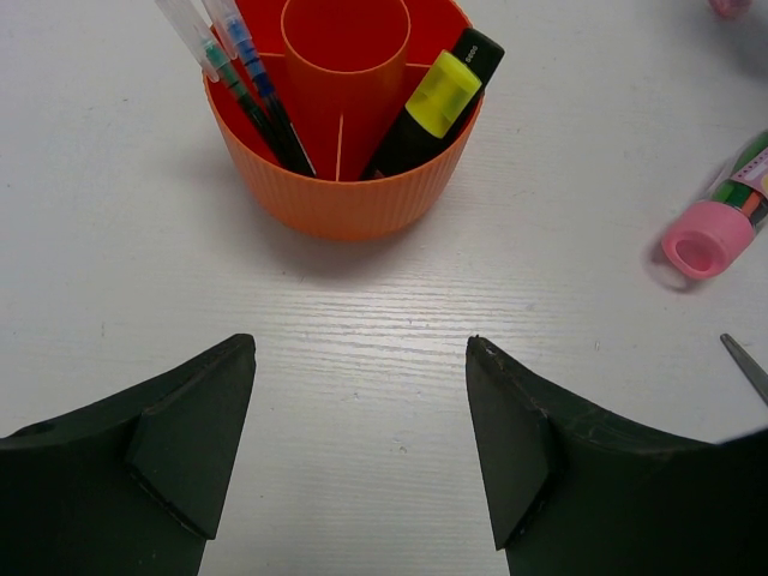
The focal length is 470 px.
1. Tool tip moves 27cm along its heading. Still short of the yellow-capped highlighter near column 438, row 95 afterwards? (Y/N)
N
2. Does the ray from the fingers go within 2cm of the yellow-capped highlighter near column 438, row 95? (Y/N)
N
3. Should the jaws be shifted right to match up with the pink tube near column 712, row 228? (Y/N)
Y
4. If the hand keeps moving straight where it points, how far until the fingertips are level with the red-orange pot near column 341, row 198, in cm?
about 10.4cm
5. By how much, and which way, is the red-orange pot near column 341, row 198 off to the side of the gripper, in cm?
left 1.2cm
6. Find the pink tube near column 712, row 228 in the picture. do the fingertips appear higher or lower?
lower
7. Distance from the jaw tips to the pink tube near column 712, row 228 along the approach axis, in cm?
about 13.5cm
